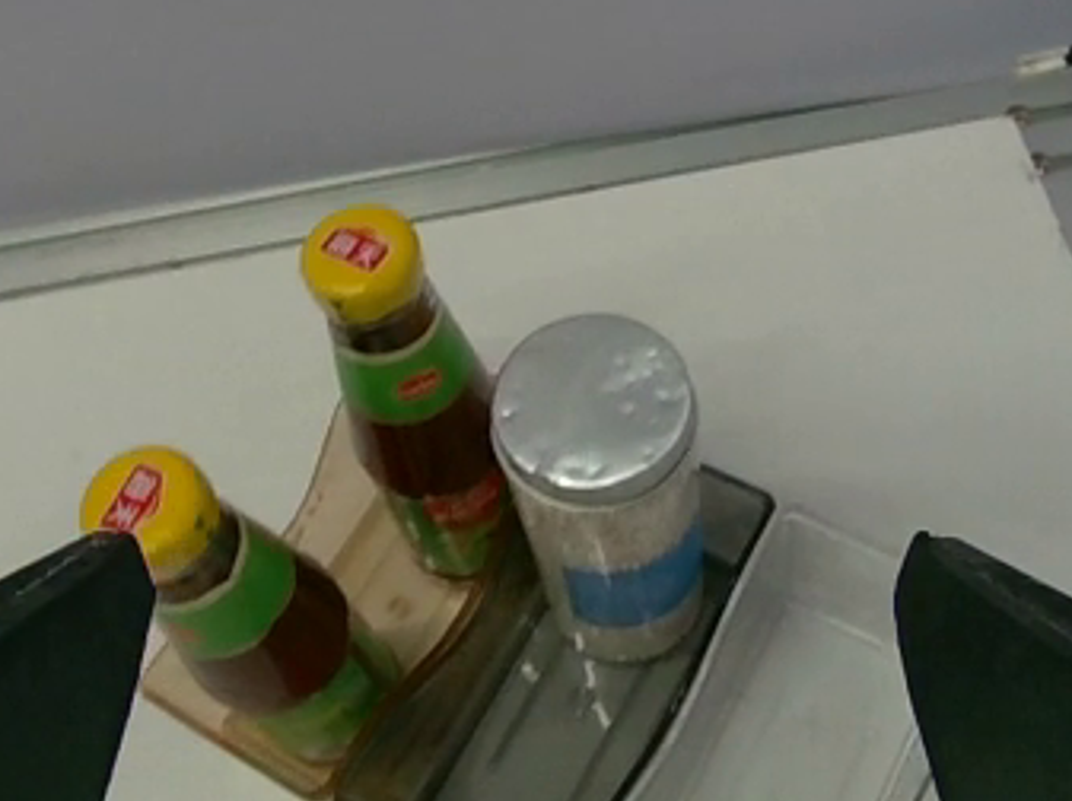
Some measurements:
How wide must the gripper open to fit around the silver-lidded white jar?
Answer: roughly 5.4 cm
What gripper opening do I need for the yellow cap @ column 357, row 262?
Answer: roughly 3.0 cm
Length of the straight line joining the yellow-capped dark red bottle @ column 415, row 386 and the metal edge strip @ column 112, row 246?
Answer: roughly 30.1 cm
